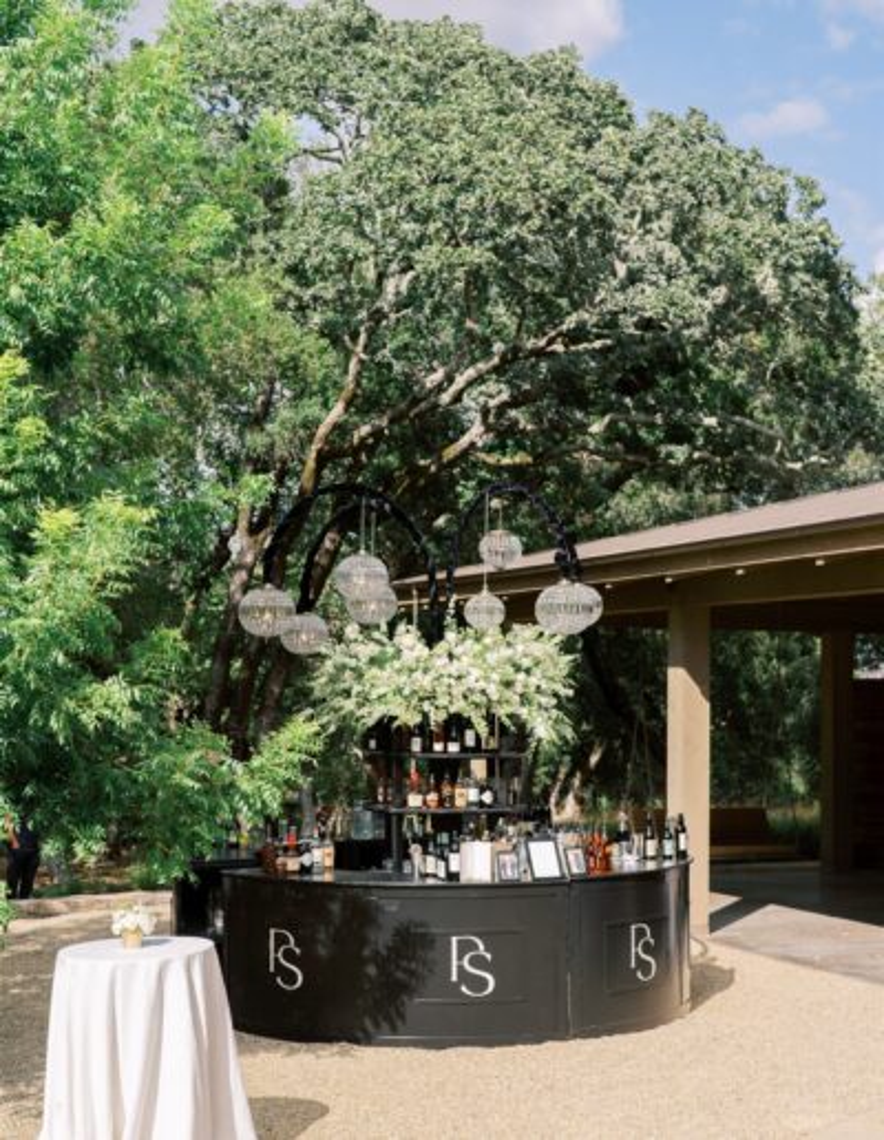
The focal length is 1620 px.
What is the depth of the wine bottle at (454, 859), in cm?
917.6
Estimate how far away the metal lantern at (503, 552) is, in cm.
1194.5
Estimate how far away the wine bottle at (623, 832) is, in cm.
1009.4
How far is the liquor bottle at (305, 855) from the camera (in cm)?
964.8
